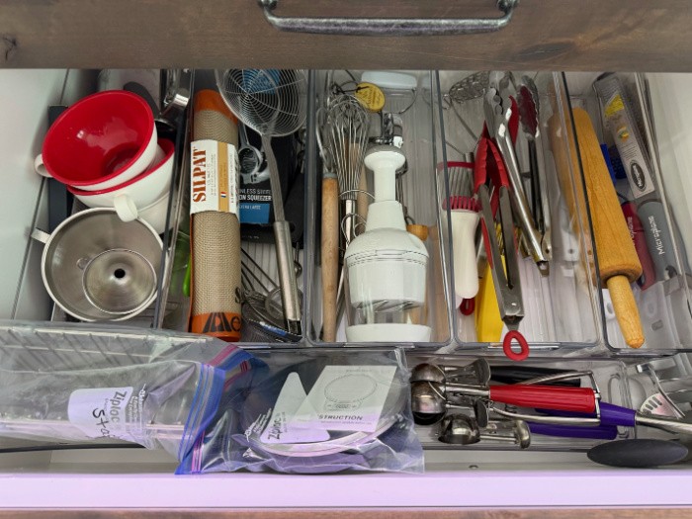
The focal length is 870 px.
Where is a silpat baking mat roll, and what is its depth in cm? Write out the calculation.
Position in the image: (216, 238)
Opposite edges: (212, 90), (219, 337)
Size in the image = √((219 − 212)² + (337 − 90)²) = 247 px
Physical size ≈ 28.8 cm
Distance from the camera = focal length × physical size ÷ size in the image = 870 × 28.8 ÷ 247 = 101.4 cm
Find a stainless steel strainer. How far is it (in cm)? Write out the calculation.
Position in the image: (271, 120)
Opposite edges: (261, 70), (297, 333)
Size in the image = √((297 − 261)² + (333 − 70)²) = 265 px
Physical size ≈ 34.5 cm
Distance from the camera = focal length × physical size ÷ size in the image = 870 × 34.5 ÷ 265 = 113.3 cm
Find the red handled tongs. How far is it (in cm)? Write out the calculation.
Position in the image: (487, 225)
Opposite edges: (483, 132), (519, 360)
Size in the image = √((519 − 483)² + (360 − 132)²) = 231 px
Physical size ≈ 27.2 cm
Distance from the camera = focal length × physical size ÷ size in the image = 870 × 27.2 ÷ 231 = 102.4 cm
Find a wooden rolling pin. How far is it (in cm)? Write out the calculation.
Position in the image: (610, 232)
Opposite edges: (578, 108), (636, 347)
Size in the image = √((636 − 578)² + (347 − 108)²) = 246 px
Physical size ≈ 28.4 cm
Distance from the camera = focal length × physical size ÷ size in the image = 870 × 28.4 ÷ 246 = 100.4 cm
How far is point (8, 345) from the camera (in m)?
0.872
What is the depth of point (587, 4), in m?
0.754
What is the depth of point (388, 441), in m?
0.832
